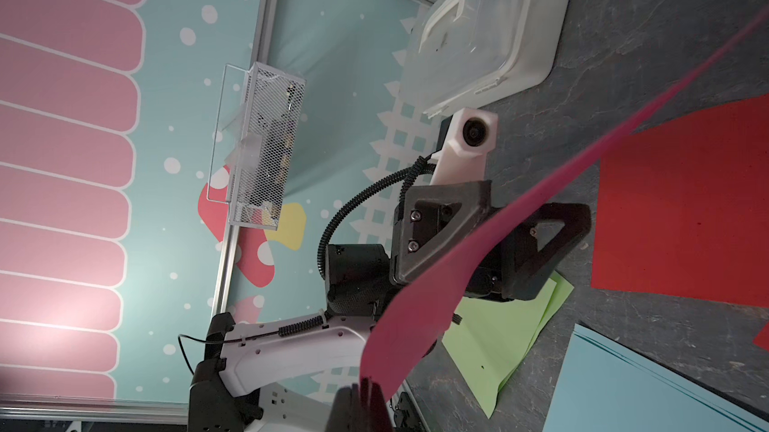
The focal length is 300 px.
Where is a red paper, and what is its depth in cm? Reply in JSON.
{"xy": [697, 182], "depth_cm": 25.5}
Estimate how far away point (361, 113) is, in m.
0.674
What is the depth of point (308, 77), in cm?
63.0
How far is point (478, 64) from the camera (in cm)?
42.0
